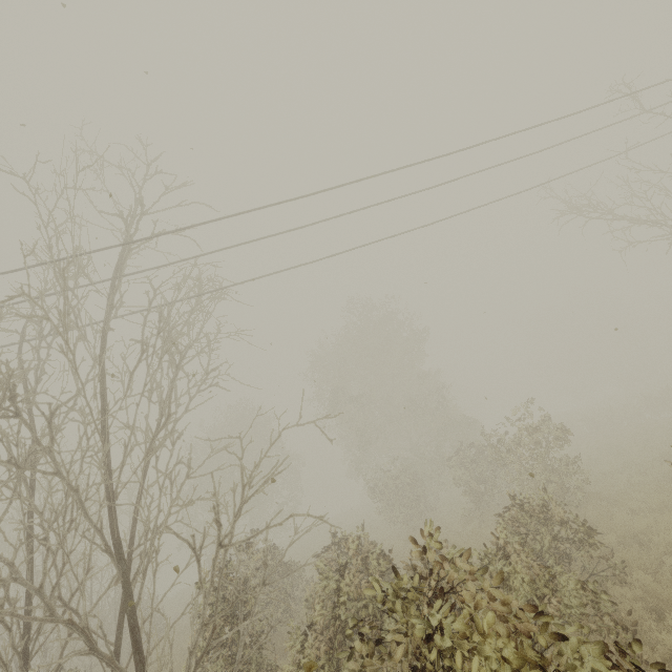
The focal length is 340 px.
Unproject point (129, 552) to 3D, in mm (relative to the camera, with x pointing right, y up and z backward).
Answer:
(-3970, -4172, -6465)

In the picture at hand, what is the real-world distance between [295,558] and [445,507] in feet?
39.2

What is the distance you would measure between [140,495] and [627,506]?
563 inches

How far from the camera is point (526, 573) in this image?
5.37m

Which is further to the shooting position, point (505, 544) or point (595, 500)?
point (595, 500)

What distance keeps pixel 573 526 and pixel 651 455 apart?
24.5 ft

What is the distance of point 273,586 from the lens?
1371 cm

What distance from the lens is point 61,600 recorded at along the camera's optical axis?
5.76m

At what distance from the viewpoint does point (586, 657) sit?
299cm

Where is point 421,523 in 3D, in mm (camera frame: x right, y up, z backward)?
(5348, -11714, -21000)

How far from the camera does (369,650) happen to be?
12.0 feet

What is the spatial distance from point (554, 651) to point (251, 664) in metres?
6.82

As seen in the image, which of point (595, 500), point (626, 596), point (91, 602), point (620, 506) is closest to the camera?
point (626, 596)

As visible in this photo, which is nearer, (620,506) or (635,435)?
(620,506)

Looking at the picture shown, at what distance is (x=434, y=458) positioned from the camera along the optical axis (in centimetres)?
2456

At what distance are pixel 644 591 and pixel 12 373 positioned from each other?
12.0 metres

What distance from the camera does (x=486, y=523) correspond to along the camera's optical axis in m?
15.5

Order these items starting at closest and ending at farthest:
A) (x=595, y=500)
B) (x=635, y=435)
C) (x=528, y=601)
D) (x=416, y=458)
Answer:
(x=528, y=601), (x=595, y=500), (x=635, y=435), (x=416, y=458)

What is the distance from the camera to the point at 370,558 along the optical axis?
7.43 m

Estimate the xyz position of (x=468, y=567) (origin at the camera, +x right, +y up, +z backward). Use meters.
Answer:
(1.41, -2.45, -3.56)

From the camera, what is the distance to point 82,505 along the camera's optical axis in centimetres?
553

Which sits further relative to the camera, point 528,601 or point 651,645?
point 651,645

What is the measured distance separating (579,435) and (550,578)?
27779 millimetres
